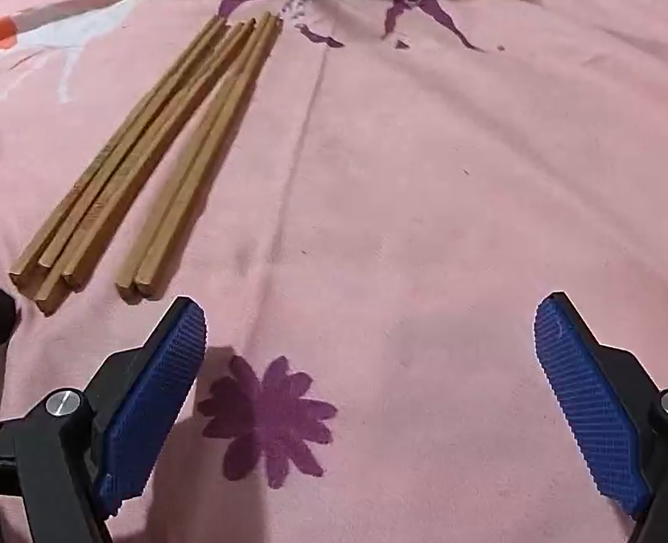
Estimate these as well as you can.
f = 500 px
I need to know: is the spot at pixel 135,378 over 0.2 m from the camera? No
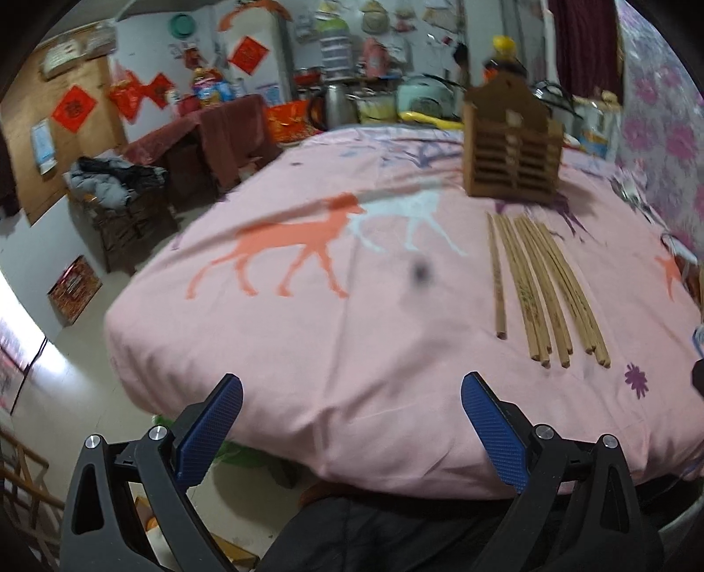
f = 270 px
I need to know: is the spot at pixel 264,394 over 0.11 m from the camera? Yes
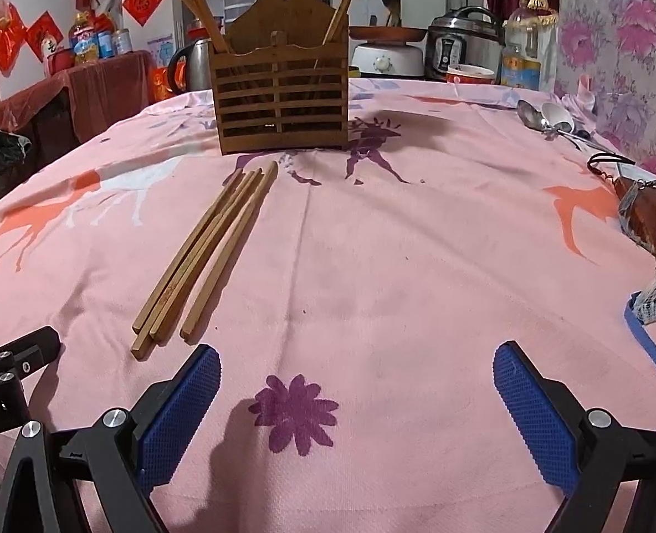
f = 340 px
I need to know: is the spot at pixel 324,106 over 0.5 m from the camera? No
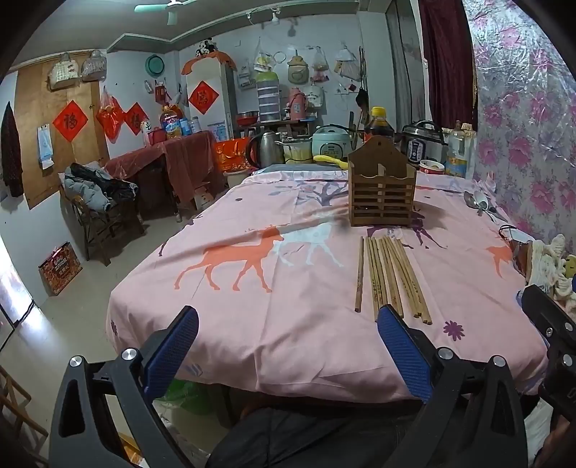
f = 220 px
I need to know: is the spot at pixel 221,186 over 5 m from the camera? No
